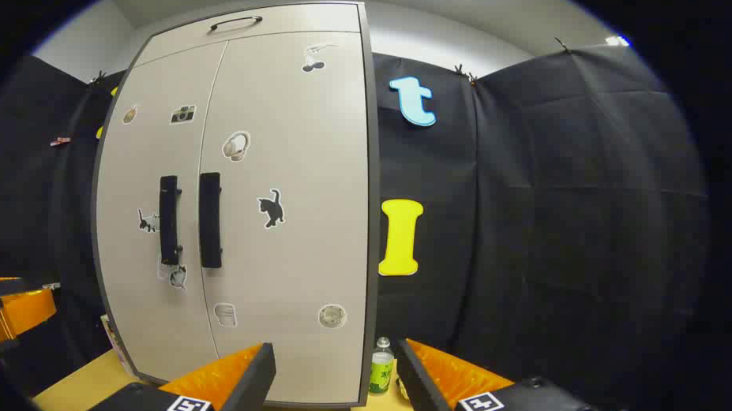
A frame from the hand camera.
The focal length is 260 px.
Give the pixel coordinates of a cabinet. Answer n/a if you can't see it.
245,203
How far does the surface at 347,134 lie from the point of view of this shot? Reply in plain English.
Close to 36.0 centimetres.
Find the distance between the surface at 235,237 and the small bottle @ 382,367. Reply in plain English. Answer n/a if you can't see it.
I'd say 49.9 centimetres.
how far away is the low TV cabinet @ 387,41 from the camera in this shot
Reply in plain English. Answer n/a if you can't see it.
n/a
